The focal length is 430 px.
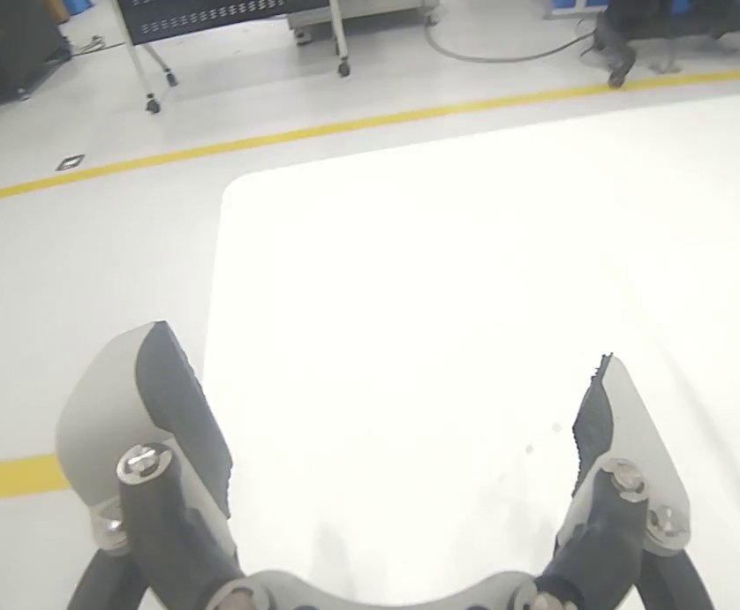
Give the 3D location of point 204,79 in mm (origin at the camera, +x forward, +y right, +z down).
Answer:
(2629, -984, -1337)

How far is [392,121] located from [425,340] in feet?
6.24

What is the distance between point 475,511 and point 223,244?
1.003 ft

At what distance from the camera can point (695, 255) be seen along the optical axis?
12.45 inches

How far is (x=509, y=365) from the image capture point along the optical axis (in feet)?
0.90

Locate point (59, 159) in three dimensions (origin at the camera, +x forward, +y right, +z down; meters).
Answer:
(2.203, -1.559, -0.730)

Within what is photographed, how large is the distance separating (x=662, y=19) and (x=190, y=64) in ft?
9.04

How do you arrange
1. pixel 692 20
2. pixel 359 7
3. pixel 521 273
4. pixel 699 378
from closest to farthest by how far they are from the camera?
pixel 699 378 < pixel 521 273 < pixel 692 20 < pixel 359 7

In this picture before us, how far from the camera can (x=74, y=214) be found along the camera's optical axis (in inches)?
72.52

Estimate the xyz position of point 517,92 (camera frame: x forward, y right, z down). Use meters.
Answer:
(2.035, 0.711, -1.023)

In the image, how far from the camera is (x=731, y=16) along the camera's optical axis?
1.99m

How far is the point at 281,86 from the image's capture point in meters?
2.43

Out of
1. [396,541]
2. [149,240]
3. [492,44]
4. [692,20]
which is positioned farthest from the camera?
[492,44]

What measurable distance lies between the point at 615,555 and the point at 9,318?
6.272ft

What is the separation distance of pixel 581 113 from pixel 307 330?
1.98 m

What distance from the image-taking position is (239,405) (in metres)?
0.28

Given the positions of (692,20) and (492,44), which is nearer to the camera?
(692,20)

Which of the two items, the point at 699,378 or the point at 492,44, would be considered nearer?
the point at 699,378

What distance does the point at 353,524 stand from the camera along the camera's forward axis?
0.737ft

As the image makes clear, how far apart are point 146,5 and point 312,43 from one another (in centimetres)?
105.0

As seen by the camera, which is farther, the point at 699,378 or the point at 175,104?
the point at 175,104

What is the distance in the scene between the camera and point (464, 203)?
15.45 inches

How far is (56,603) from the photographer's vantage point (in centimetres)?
87.6
